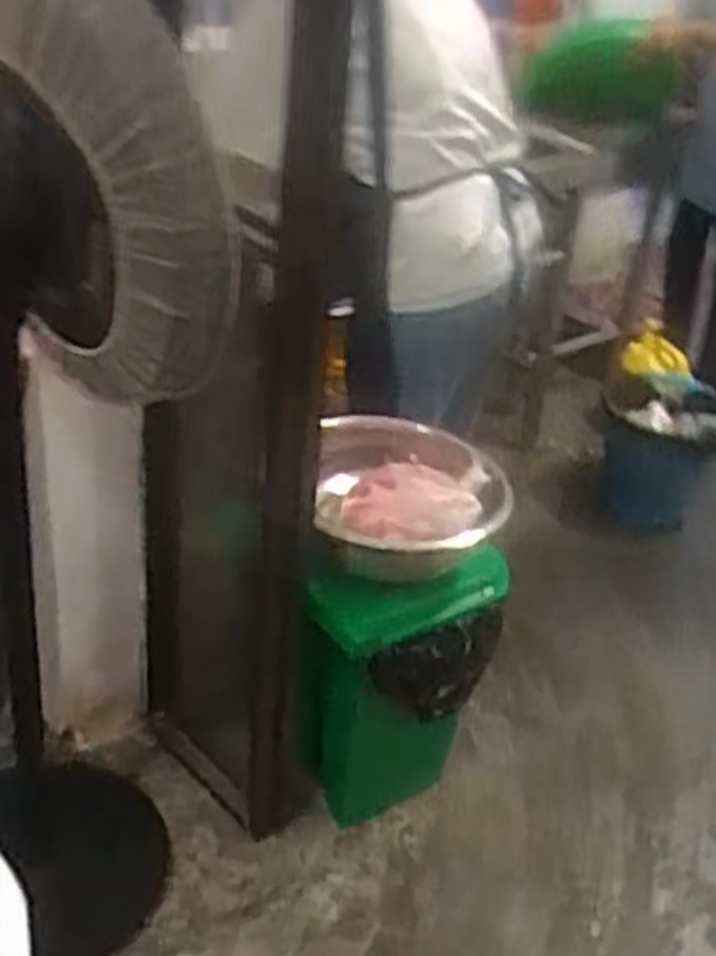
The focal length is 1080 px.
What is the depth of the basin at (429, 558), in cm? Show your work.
Edge pixels: (314, 498), (514, 498)
Actual size: about 28.9 cm
Size in pixels = 514 - 314 = 200 px
Distance = focal length * actual size / size in pixels = 1080 * 28.9 / 200 = 156.1 cm
